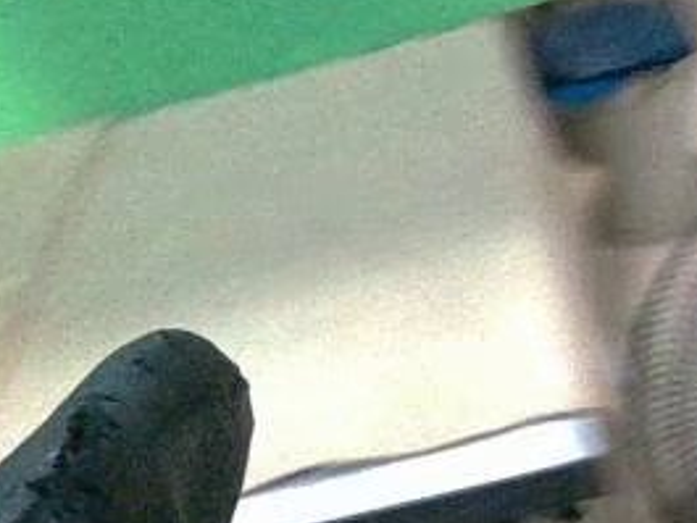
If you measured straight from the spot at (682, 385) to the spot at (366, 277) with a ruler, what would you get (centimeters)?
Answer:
52.2 cm
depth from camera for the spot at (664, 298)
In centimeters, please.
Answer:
80.6 cm
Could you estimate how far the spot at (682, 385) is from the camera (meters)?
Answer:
0.841 m
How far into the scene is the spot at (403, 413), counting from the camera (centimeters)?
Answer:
32.6 cm
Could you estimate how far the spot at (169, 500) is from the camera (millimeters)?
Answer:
83 mm
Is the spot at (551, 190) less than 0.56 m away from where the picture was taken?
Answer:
yep
